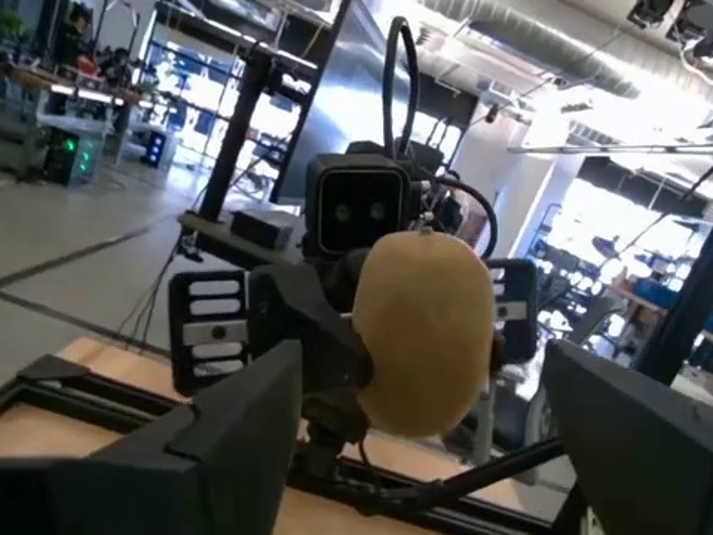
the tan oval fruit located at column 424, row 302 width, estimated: 1.7 inches.
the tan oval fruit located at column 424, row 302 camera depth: 5.9 inches.
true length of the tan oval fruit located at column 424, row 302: 2.7 inches.
